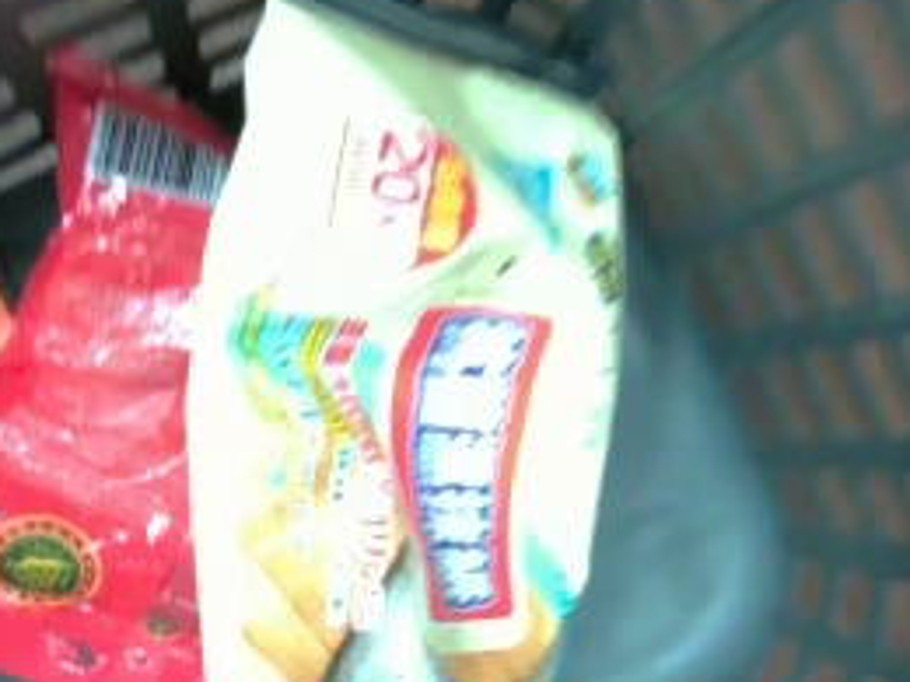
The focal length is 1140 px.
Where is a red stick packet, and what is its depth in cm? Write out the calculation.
Location: (33, 568)
Opposite edges: (28, 679), (223, 132)
Span in pixels = √((223 − 28)² + (679 − 132)²) = 581 px
Real span ≈ 14.7 cm
Depth = focal length × real span / span in pixels = 1140 × 14.7 / 581 = 28.8 cm
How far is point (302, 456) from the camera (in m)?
0.26
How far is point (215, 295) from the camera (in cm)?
24.6
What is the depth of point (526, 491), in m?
0.29
